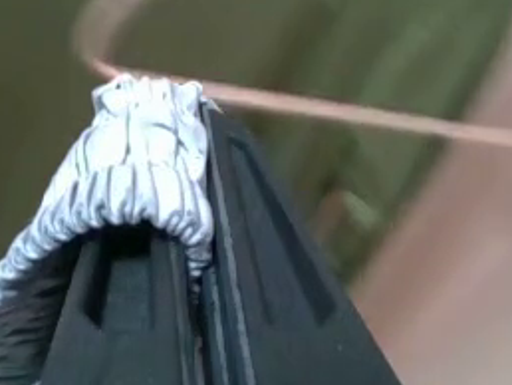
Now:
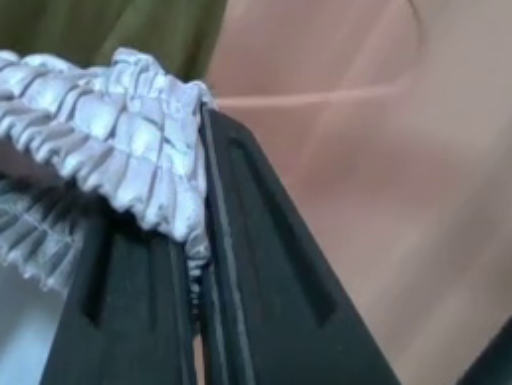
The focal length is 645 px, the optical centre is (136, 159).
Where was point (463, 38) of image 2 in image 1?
out of view
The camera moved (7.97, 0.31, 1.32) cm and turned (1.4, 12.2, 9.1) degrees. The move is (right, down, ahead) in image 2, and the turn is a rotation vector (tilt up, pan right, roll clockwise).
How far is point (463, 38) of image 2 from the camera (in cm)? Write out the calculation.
In image 1: out of view, so can't triangulate
Depth ≈ 46.2 cm
